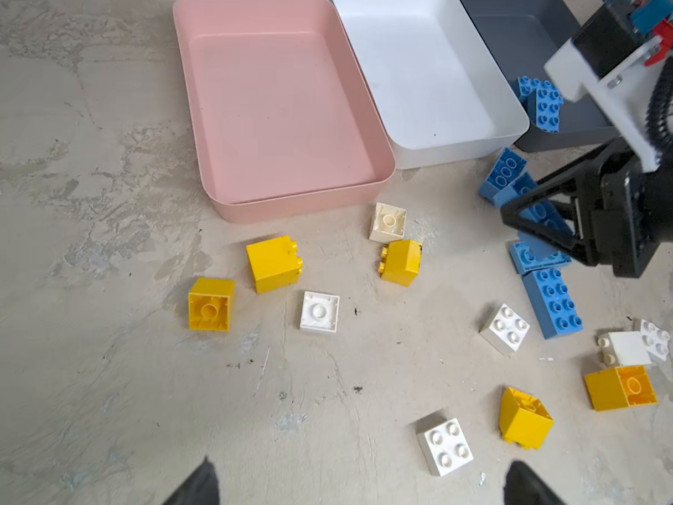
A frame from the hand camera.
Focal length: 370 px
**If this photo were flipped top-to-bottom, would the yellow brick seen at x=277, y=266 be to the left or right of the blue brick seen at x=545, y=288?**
left

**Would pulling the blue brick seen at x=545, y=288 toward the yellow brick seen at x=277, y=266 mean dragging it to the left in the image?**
yes

